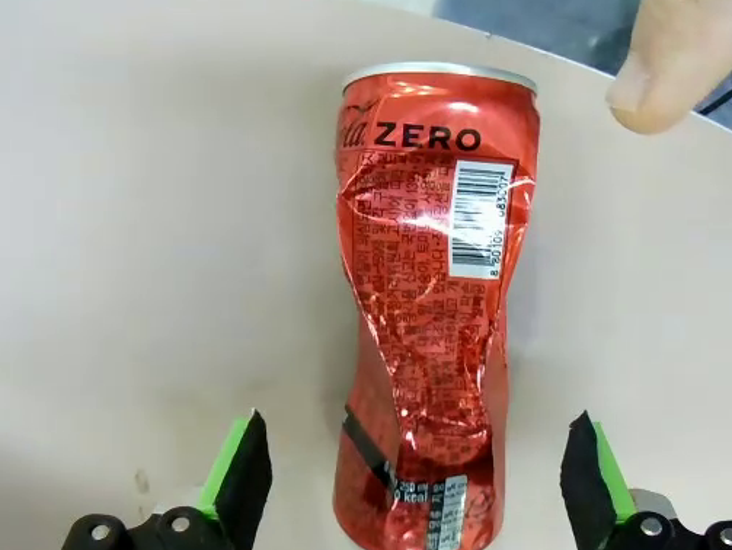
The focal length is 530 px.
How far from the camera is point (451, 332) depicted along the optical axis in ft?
0.412

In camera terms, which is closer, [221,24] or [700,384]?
[221,24]

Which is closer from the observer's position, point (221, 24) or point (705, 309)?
point (221, 24)

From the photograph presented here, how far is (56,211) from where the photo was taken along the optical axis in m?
0.153

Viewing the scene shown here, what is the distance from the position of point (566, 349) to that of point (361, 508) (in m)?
0.087

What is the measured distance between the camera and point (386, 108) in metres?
0.121

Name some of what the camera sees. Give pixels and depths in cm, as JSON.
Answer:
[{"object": "table", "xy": [108, 234], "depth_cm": 15.6}, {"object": "red can", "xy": [427, 294], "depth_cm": 12.6}]

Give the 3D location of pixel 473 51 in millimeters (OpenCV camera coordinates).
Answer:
(34, -72, 157)

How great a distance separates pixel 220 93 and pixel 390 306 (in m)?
0.086

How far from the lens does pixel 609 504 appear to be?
0.313 feet

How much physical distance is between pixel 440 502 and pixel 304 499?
64 millimetres

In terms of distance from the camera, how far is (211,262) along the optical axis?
159 mm

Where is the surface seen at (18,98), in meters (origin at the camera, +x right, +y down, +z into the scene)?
(-0.120, -0.062, 0.148)

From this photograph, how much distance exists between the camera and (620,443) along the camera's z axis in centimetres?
17.6

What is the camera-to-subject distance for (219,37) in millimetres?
151

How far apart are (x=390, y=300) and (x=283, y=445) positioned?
0.235ft

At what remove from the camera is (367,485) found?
132 millimetres

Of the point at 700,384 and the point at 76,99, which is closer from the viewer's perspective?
the point at 76,99
